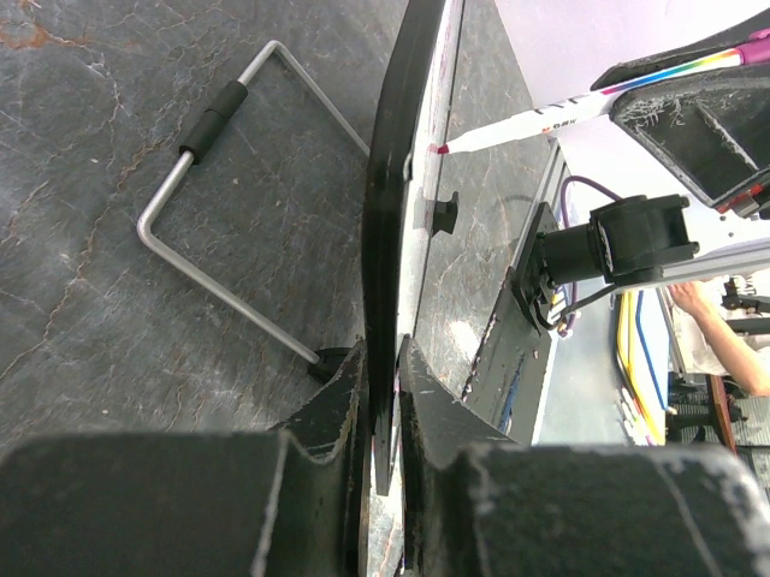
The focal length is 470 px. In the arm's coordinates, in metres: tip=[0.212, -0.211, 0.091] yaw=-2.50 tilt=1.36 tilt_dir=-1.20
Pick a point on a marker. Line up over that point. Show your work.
Marker: at (584, 107)
Where the gripper would land: (228, 382)
Error right in the image ~ 0.057 m
Error up in the image ~ 0.101 m
Image right, in the arm's axes = (cos(yaw), sin(yaw)) = (cos(-2.50), sin(-2.50)) = (-0.801, -0.598)
Image up, in the arm's axes = (-sin(yaw), cos(yaw)) = (0.598, -0.801)
Move = error right * image right + error up * image up = 0.057 * (-0.801, -0.598) + 0.101 * (0.598, -0.801) = (0.015, -0.115) m
Goal = tip + move = (0.212, -0.211) + (0.015, -0.115) = (0.227, -0.326) m
Distance to move = sqrt(0.015**2 + (-0.115)**2) = 0.116 m
Lined up to begin with (within 0.02 m)? 0.116 >= 0.02, so no
